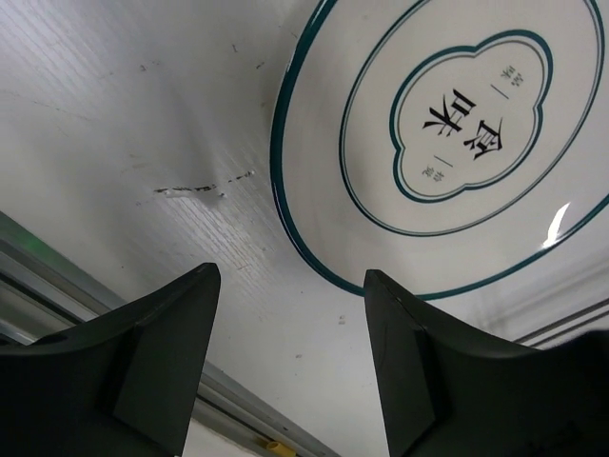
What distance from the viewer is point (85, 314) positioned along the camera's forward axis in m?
0.183

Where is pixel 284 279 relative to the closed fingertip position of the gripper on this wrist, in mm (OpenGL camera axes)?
(-5, -8, -47)

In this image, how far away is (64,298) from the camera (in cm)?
17.4

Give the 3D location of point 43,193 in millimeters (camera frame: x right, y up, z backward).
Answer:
(-100, 15, -141)

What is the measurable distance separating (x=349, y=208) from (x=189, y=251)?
76 mm

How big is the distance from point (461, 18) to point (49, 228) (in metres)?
0.177

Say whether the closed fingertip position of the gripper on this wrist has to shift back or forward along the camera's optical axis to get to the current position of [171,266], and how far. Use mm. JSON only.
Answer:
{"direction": "forward", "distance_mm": 26}

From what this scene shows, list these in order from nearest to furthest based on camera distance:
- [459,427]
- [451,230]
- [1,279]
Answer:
[459,427] → [1,279] → [451,230]

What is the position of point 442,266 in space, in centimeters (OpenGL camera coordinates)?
(7.7, -1.9, -20.8)

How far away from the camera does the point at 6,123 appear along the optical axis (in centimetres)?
12.4

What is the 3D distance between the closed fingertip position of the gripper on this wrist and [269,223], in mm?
32

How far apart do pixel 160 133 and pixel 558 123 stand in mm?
172

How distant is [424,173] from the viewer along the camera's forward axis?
0.557ft

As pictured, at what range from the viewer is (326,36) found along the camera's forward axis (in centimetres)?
12.6

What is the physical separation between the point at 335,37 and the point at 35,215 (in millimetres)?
132

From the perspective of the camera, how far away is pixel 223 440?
0.279m

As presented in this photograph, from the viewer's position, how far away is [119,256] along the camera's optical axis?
0.166 meters

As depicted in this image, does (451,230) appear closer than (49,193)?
No

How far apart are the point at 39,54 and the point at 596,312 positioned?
363 millimetres

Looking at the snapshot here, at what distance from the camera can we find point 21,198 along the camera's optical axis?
14.1cm

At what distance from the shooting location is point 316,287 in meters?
0.205

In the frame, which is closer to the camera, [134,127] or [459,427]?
[459,427]

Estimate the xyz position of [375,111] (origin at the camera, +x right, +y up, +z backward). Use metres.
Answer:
(0.028, 0.047, -0.146)

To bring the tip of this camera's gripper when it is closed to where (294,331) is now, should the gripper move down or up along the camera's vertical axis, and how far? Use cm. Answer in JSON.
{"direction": "down", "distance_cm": 4.3}

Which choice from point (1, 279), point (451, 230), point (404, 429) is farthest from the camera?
point (451, 230)

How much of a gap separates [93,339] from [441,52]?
142 mm
